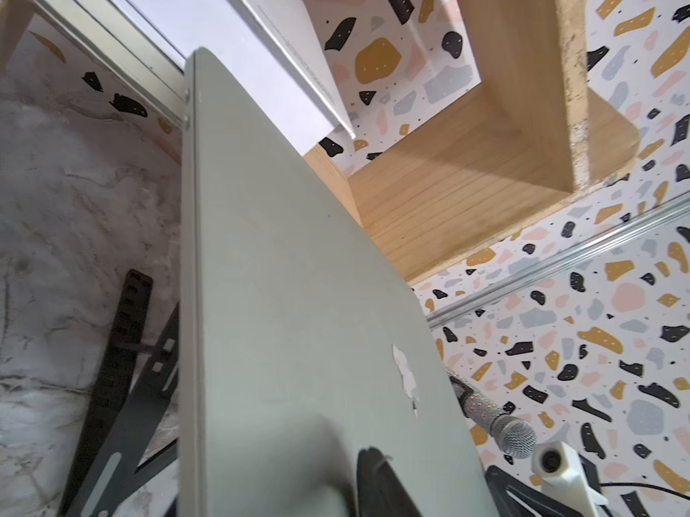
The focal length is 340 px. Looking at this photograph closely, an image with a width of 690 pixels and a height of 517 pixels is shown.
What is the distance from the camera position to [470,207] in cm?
39.8

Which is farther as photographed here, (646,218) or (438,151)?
(646,218)

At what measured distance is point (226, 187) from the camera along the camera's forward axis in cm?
9.9

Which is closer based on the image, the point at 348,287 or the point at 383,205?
the point at 348,287

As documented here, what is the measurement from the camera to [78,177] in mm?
351

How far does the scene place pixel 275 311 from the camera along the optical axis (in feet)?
0.314

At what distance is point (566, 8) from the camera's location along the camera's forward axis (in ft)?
0.728

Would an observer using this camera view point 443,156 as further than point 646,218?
No

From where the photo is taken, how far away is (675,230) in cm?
79.4

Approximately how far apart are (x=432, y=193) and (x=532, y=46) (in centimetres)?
17.2

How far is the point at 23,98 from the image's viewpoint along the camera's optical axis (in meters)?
0.333

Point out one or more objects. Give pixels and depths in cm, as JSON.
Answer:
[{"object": "laptop lid", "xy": [294, 300], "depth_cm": 10.8}]

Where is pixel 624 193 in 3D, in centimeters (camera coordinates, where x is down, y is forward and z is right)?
(-11.6, 75.3, 53.4)

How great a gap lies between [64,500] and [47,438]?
0.145ft

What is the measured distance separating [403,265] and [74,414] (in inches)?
13.75

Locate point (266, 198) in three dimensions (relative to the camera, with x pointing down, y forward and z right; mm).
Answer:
(-21, 127, -30)

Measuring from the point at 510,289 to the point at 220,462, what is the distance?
93.4 centimetres

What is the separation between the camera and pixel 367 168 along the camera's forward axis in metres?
0.508
